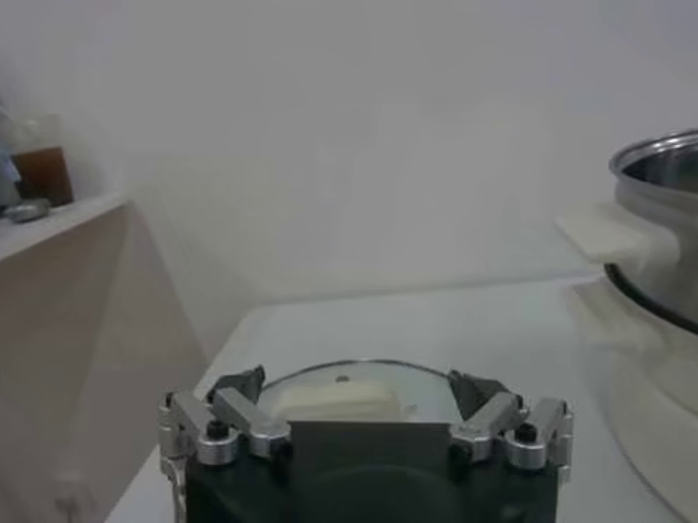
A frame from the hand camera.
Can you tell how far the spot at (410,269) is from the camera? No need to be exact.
about 685 mm

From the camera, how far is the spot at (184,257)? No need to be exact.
about 734 mm

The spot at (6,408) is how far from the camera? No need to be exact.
about 913 mm

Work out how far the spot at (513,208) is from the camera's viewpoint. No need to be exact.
about 633 mm

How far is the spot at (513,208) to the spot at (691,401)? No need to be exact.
about 394 mm

